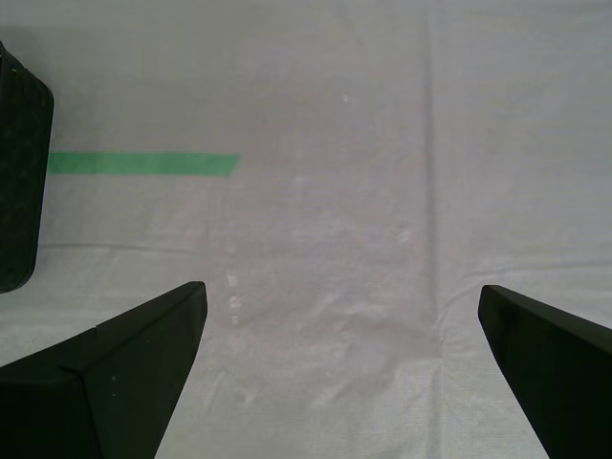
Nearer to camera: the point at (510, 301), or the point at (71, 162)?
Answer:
point at (510, 301)
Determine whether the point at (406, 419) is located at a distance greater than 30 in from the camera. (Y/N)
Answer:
N
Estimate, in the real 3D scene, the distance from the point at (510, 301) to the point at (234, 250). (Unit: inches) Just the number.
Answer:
9.3
